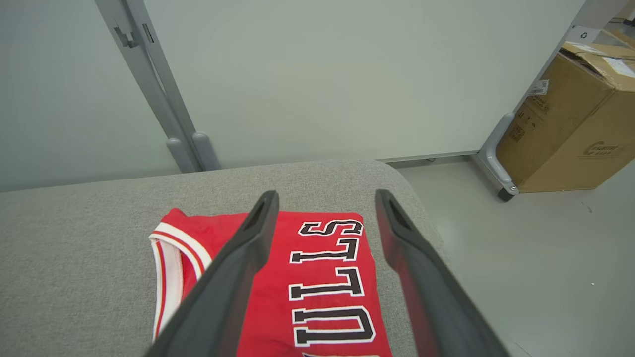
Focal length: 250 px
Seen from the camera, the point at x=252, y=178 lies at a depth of 34 cm.
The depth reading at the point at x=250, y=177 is 34 cm.
